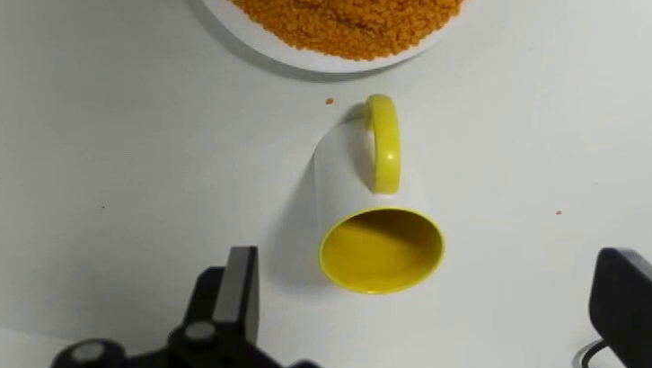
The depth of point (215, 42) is 40.9 cm.
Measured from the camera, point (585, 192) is 50.6 cm away.
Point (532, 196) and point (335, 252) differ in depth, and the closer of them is point (335, 252).
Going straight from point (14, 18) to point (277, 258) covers 26.5 cm.
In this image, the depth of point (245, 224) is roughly 51.3 cm.
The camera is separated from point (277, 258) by 53.9 cm.
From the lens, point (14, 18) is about 39.5 cm away.
